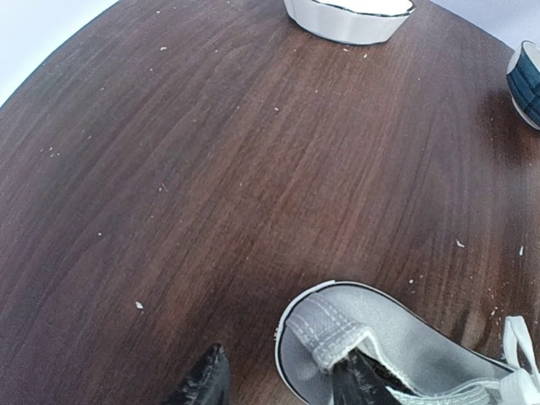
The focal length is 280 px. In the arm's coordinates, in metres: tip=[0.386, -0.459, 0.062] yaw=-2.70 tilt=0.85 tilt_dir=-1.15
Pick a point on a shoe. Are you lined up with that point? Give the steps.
Shoe: at (348, 341)
Where the gripper would land, going straight down: (277, 350)
Offset right in the picture ≈ 0.020 m
Offset up in the picture ≈ 0.006 m
Picture right, in the arm's axes = (cos(yaw), sin(yaw)) = (cos(-2.70), sin(-2.70)) = (-0.904, -0.427)
Picture up, in the arm's axes = (-sin(yaw), cos(yaw)) = (0.427, -0.904)
Move = offset right * picture right + offset up * picture up = 0.020 * (-0.904, -0.427) + 0.006 * (0.427, -0.904) = (-0.016, -0.014) m
Goal = tip + move = (0.386, -0.459) + (-0.016, -0.014) = (0.370, -0.473) m
Length of the move = sqrt((-0.016)^2 + (-0.014)^2) = 0.021 m
Lined up (within 0.02 m)? 0.021 >= 0.02, so no
